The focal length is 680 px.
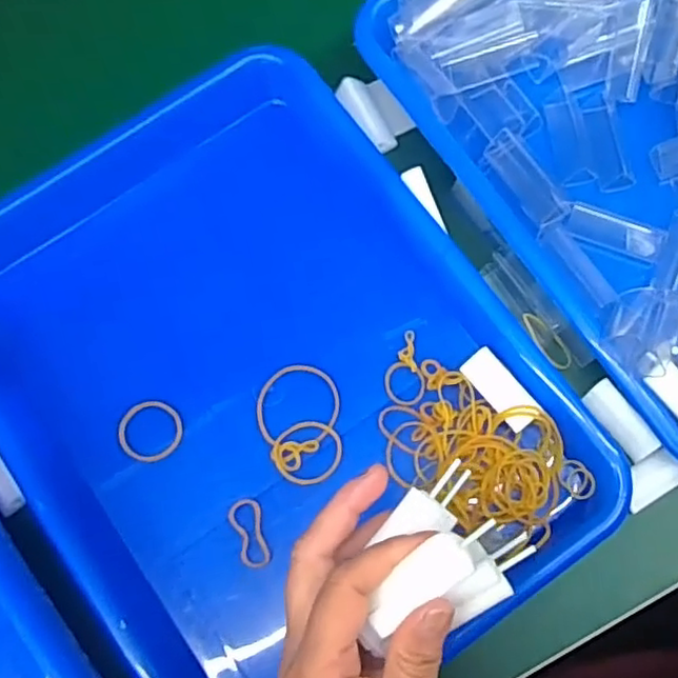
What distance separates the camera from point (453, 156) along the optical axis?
37.8 cm

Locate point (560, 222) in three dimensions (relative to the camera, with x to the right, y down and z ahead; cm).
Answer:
(12.5, -6.4, 36.8)

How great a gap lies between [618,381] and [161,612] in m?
0.259

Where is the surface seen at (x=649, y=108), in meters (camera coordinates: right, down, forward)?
(0.185, -0.136, 0.389)

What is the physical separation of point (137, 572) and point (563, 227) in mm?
291

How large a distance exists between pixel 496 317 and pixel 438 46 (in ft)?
0.549

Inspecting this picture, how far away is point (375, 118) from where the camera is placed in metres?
0.412

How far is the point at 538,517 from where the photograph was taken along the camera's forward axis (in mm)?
324

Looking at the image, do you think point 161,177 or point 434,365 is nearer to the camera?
point 434,365

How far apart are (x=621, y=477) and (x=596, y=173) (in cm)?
17.9

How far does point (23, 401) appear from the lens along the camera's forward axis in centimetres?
37.6

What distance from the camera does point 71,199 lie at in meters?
0.432

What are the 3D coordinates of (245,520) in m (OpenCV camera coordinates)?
(-0.046, 0.095, 0.355)

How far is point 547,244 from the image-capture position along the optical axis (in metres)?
0.362

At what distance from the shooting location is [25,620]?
32.4 centimetres

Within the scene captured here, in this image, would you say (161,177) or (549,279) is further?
(161,177)

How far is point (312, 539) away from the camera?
0.873ft

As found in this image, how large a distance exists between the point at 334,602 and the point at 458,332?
17.1 cm

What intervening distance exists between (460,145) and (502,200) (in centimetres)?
4.0

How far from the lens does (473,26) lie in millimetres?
403
